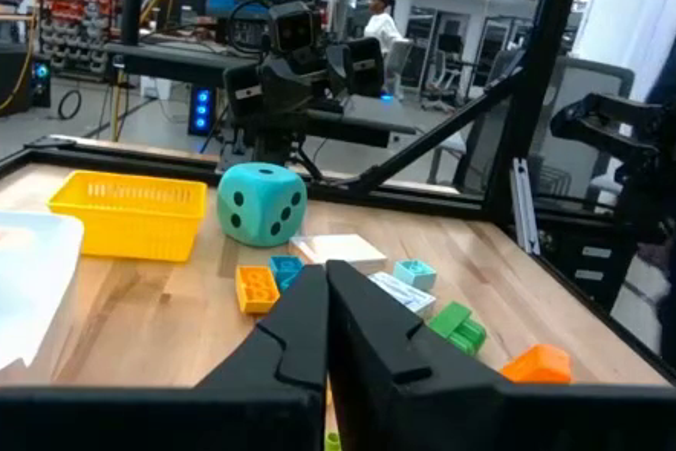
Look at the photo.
Camera's view: is leftward or rightward the way to push the block @ (540, 367) so it ends up touching the teal die @ (262, 193)? Answer: Leftward.
If someone named the wrong side of the teal die @ (262, 193) for the block @ (540, 367) from the camera's view, which side would a correction say: right or left? Answer: Right.
If the photo were mistakenly rotated 180 degrees and then flipped left-to-right, which side of centre would the yellow bin @ (139, 213) be on, left or right? Answer: Left.
Once the picture is rotated 180 degrees, which would have the smaller top-origin y pixel value, the block @ (540, 367) or the teal die @ (262, 193)? Answer: The block.
